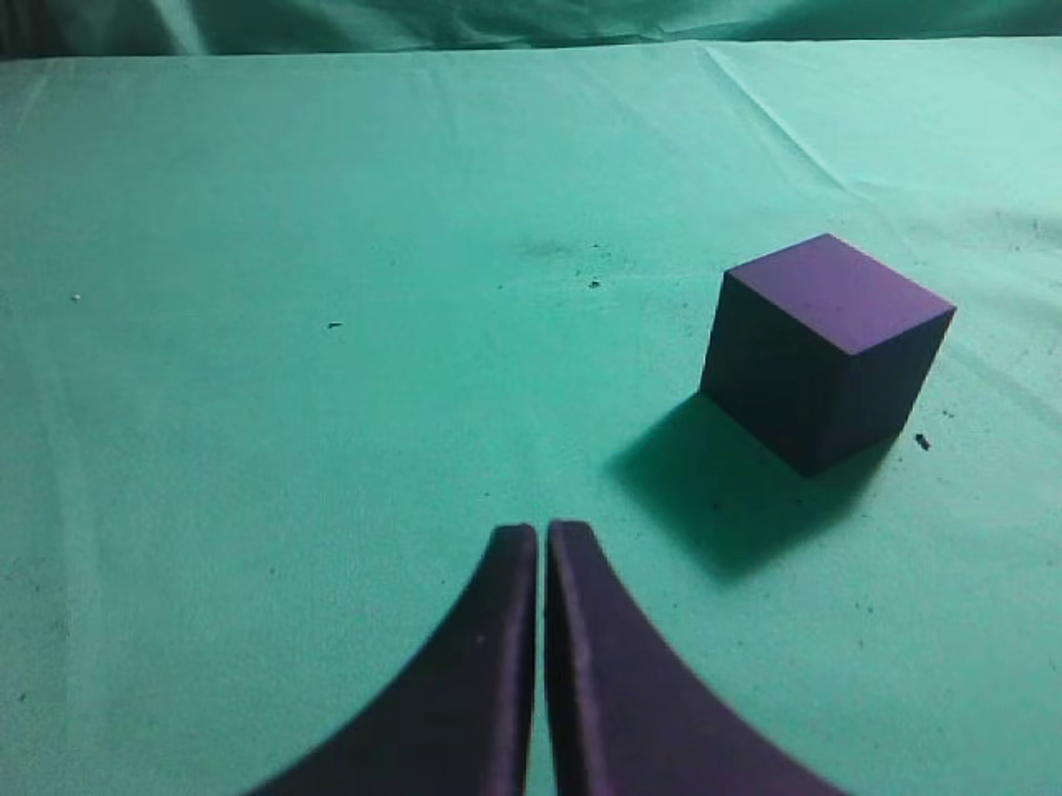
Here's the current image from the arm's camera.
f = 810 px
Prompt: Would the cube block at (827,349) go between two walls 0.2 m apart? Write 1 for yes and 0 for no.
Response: 1

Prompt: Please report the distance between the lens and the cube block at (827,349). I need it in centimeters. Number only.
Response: 27.6

